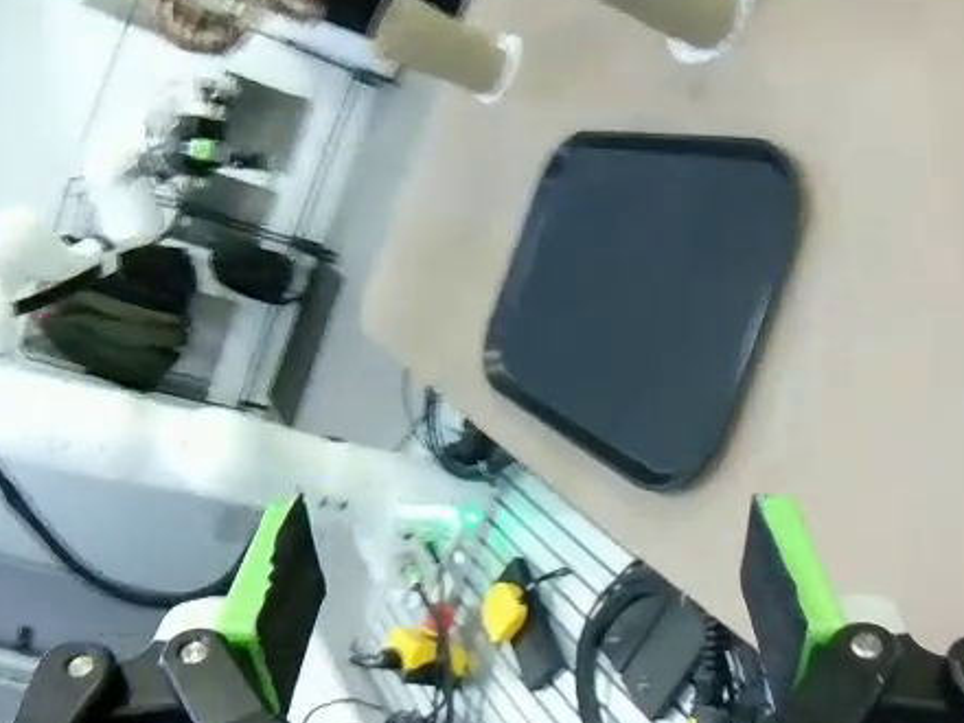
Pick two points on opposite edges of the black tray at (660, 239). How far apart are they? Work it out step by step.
Real size ≈ 26.2 cm
Edge pixels: (583, 447), (697, 137)
Apparent size = √((697 - 583)² + (447 - 137)²) = 330 px
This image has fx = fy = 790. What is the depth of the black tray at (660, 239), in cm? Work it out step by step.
Depth = focal length × real size / apparent size = 790 × 26.2 / 330 = 62.7 cm
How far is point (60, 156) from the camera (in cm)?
367.4
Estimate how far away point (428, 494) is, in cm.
100.3
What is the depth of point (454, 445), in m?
1.024
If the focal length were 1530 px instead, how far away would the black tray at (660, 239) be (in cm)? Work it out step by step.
Depth = focal length × real size / apparent size = 1530 × 26.2 / 330 = 121.5 cm
